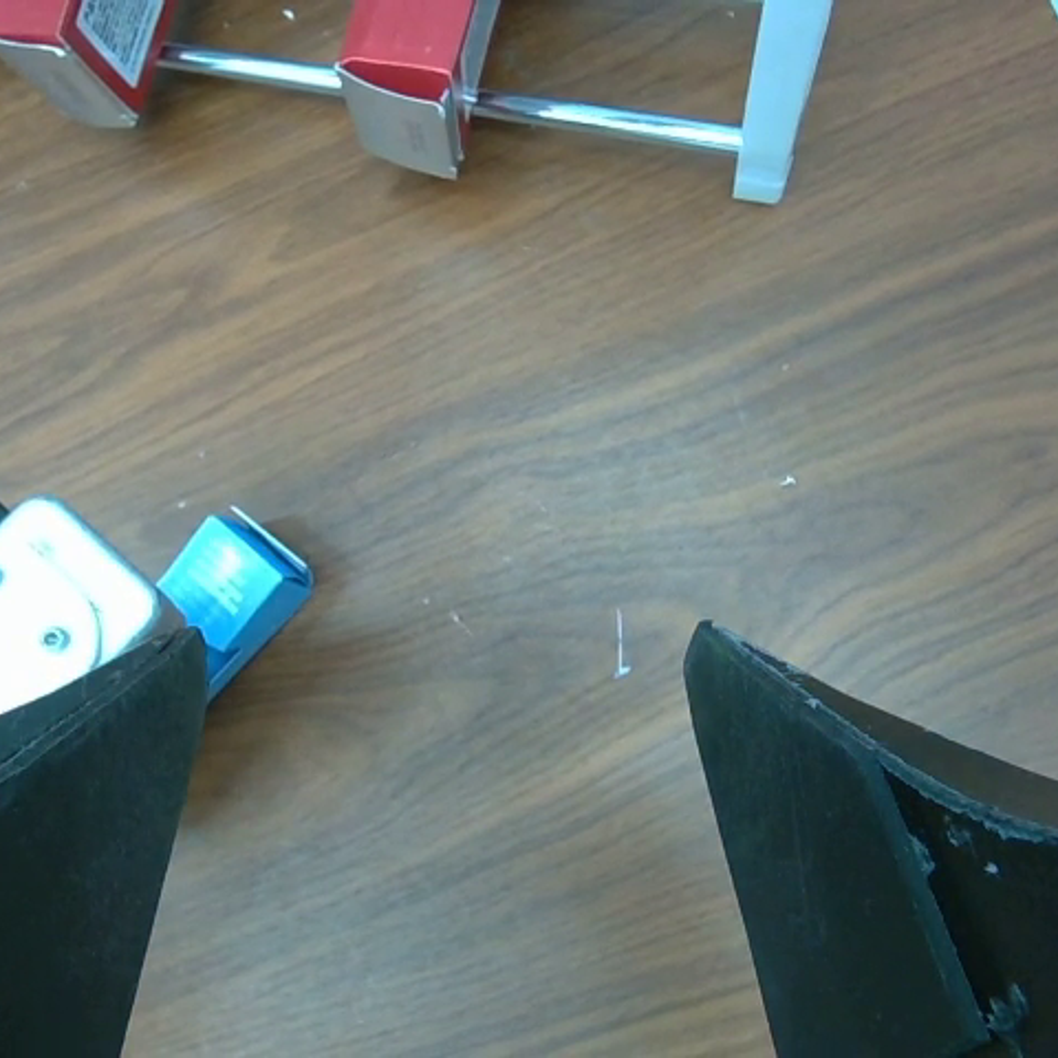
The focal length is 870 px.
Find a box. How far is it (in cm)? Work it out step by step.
Position in the image: (413, 54)
Edge pixels: (341, 59), (476, 90)
Size in pixels = √((476 − 341)² + (90 − 59)²) = 139 px
Real size ≈ 4.6 cm
Depth = focal length × real size ÷ size in pixels = 870 × 4.6 ÷ 139 = 28.8 cm
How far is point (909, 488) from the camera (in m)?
0.300
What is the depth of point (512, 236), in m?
0.338
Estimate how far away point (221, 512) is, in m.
0.346
